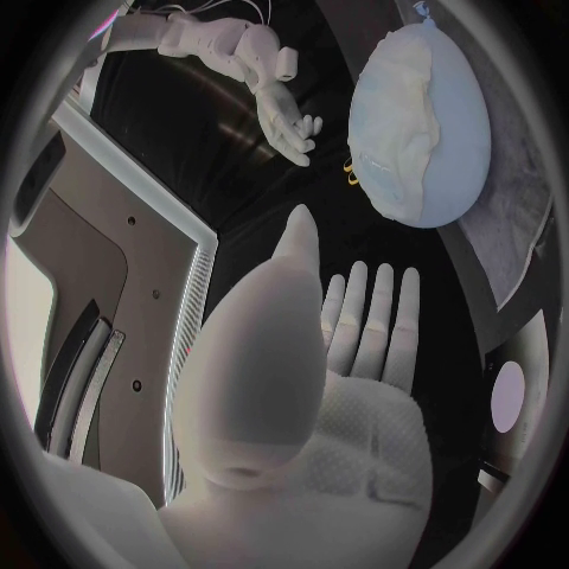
From where the picture was taken, the spot at pixel (180, 312) is about 1.1 m away.
The estimated depth of the spot at pixel (196, 227) from the camera is 1.4 m.
As the crow flies, the spot at pixel (212, 253) to the spot at pixel (180, 312) is 0.5 m.
The straight-line distance between the spot at pixel (186, 317) and the spot at pixel (153, 197) is 1.0 m.
